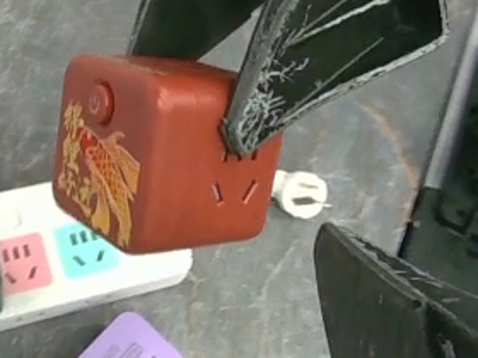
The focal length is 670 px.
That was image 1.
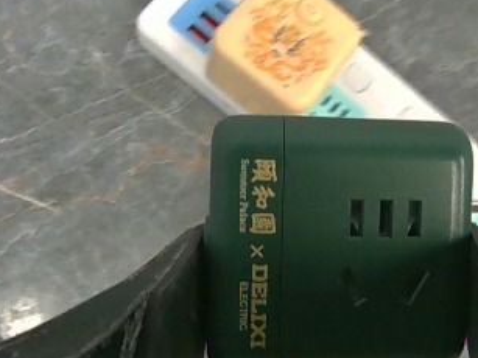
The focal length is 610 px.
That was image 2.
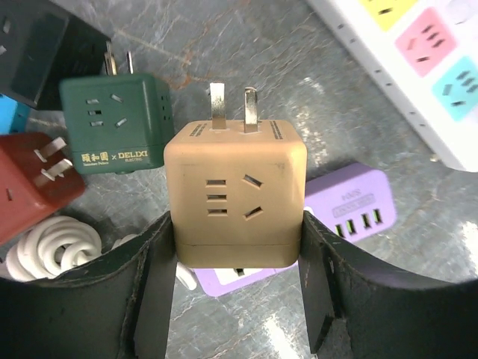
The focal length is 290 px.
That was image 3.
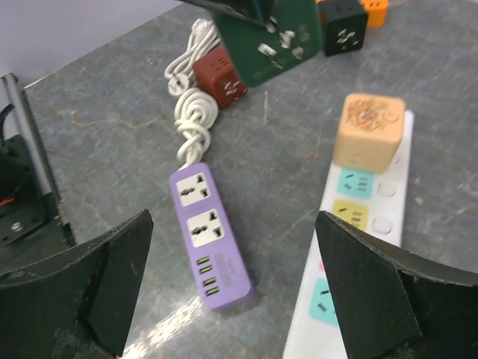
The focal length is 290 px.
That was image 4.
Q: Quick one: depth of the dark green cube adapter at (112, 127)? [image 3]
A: 172 millimetres
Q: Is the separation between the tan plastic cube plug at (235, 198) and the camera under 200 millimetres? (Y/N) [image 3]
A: Y
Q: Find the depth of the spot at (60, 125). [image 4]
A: 486 millimetres
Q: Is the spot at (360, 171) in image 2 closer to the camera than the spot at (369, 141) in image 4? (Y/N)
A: Y
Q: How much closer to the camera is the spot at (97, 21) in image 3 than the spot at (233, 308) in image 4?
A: 83 millimetres
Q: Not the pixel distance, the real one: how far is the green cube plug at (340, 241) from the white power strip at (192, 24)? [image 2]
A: 238 millimetres
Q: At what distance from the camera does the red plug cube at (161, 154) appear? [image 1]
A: 194 millimetres
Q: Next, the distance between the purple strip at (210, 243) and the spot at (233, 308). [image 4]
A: 69 millimetres
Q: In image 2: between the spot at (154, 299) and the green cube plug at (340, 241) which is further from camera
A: the green cube plug at (340, 241)
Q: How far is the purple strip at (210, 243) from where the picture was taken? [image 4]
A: 298 millimetres
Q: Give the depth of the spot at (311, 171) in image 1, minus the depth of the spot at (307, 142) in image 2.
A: 375 millimetres
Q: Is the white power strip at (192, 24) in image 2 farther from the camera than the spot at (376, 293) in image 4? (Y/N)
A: Y
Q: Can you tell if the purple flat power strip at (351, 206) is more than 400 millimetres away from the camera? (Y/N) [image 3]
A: N
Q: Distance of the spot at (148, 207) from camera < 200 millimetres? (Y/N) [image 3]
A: N
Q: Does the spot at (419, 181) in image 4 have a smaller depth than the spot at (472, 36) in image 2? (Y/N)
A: Y
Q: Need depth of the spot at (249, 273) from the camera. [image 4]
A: 307 millimetres
